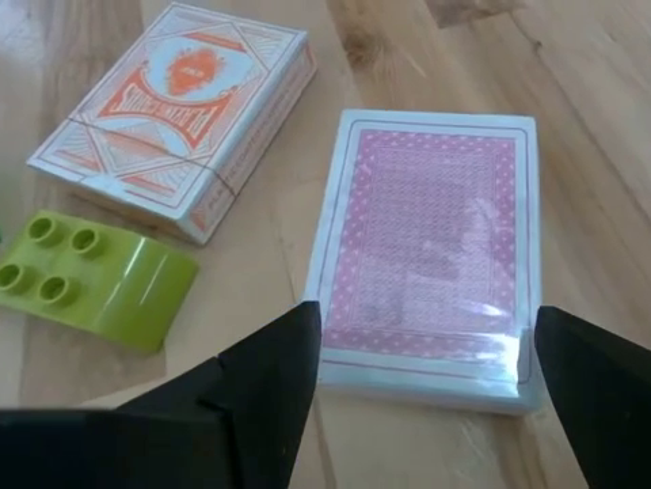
| the lime brick actual length | 53 millimeters |
| width of the lime brick | 31 millimeters |
| the pink-backed card deck seen at (426, 272) - width | 65 millimeters |
| depth at the orange boxed deck seen at (176, 116) | 158 millimeters |
| spatial distance the orange boxed deck seen at (176, 116) to the lime brick seen at (90, 277) | 64 millimeters |
